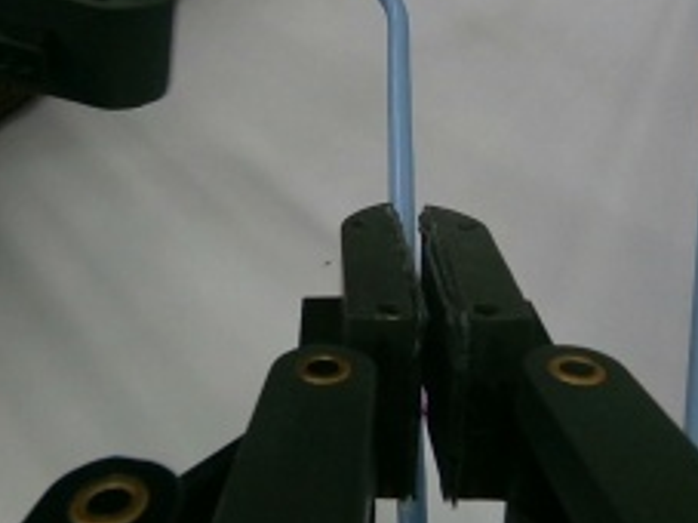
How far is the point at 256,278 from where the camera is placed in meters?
0.228

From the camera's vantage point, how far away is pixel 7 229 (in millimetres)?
266

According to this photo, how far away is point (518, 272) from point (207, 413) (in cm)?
10.5

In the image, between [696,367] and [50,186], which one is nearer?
[696,367]

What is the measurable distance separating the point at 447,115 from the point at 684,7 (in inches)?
3.80

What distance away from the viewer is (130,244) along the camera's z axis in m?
0.247

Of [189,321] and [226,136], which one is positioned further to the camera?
[226,136]

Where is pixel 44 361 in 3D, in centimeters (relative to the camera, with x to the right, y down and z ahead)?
(-10.5, 3.4, 23.2)

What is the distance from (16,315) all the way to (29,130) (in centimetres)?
9.3

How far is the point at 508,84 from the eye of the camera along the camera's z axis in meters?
0.242

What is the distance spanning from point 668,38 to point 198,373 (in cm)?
20.1

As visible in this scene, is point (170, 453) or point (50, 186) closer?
point (170, 453)

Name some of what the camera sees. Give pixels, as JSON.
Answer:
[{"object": "hanger", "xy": [401, 84]}]

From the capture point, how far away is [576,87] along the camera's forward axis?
0.767 feet

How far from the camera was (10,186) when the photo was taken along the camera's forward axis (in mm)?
277

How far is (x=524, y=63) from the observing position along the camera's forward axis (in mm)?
245

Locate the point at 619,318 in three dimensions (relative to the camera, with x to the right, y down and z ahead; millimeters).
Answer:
(78, 16, 192)

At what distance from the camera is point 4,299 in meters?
0.249
